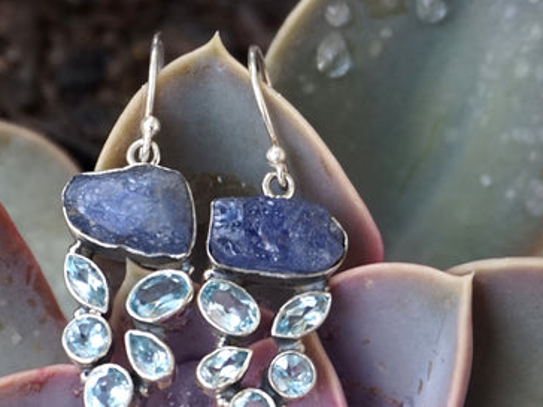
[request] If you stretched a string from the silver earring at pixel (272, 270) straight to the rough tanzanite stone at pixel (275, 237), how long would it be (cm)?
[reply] 0.4 cm
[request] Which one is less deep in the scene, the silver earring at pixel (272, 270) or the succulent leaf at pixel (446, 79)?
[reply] the silver earring
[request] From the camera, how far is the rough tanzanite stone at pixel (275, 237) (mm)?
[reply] 188 mm
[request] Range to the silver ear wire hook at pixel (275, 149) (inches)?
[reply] 7.7 in
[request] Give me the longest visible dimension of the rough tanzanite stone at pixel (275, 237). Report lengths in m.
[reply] 0.015 m
